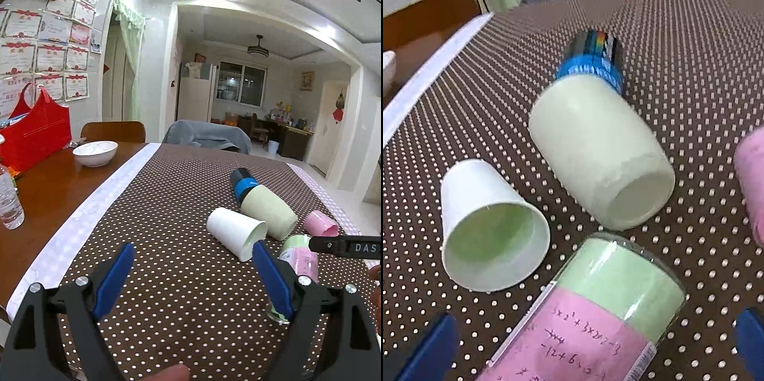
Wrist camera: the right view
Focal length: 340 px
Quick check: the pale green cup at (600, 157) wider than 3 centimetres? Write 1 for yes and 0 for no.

1

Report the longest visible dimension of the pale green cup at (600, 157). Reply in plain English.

The length of the pale green cup at (600, 157) is about 12.1 centimetres.

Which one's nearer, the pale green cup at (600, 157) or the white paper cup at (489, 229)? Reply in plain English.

Between the pale green cup at (600, 157) and the white paper cup at (489, 229), the one more in the foreground is the pale green cup.

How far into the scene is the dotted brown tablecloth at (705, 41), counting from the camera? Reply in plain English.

The dotted brown tablecloth at (705, 41) appears at a camera distance of 38.8 centimetres.

